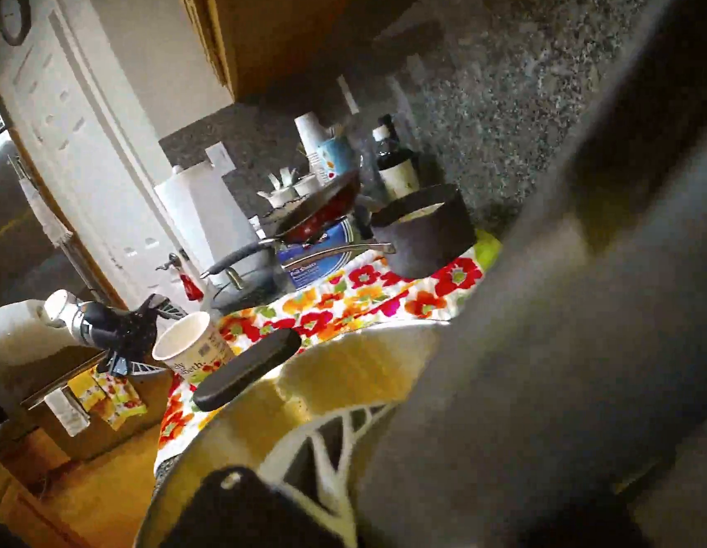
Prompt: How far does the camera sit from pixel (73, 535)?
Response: 133.5 centimeters

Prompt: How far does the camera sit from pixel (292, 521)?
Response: 6.9 centimeters

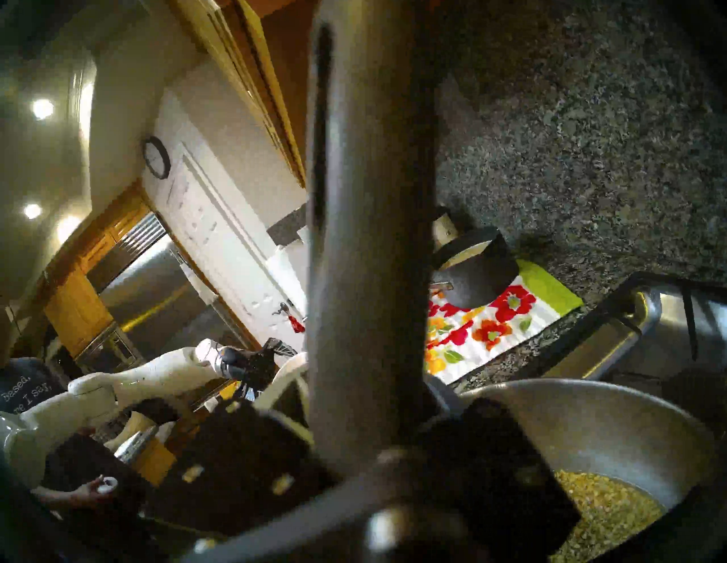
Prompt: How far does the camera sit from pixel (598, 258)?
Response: 37.8 centimeters

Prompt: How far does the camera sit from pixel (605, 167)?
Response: 29.5 centimeters

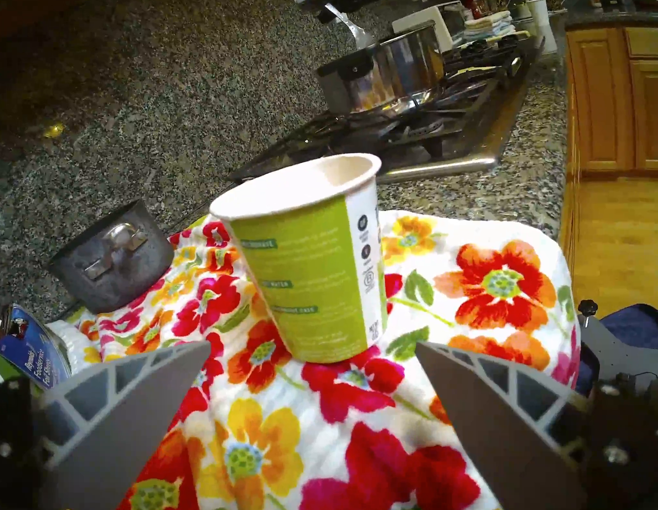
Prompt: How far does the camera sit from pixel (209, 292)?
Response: 30.1 centimeters

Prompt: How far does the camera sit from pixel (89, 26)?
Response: 45.2 centimeters

